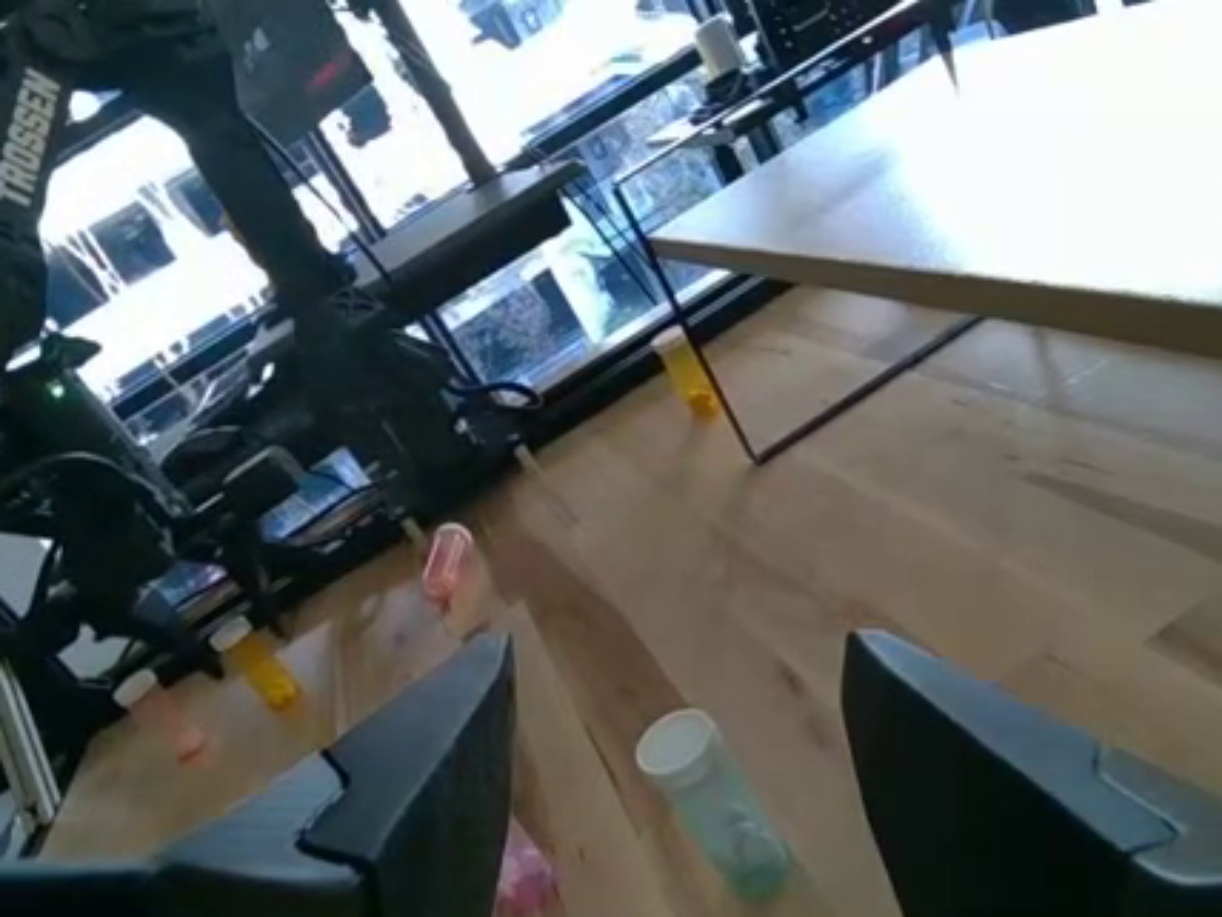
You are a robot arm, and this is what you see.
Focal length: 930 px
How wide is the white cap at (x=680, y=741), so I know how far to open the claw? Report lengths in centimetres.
2.6
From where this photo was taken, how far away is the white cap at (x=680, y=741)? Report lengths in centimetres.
28.5
